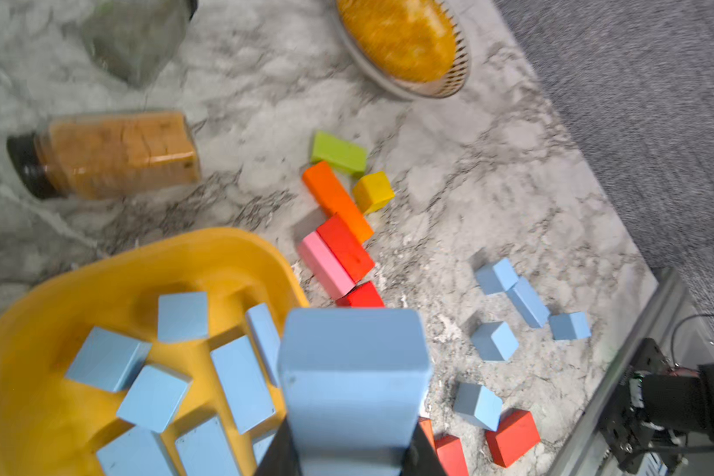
From the camera's view, which side of the red block near x=515, y=438 should I push, right or left, to slide it away from the blue brick near x=157, y=392?
left
To reach the blue brick near x=157, y=392 starting at the red block near x=515, y=438, which would be the wrong way to move in the image, right or left?
right
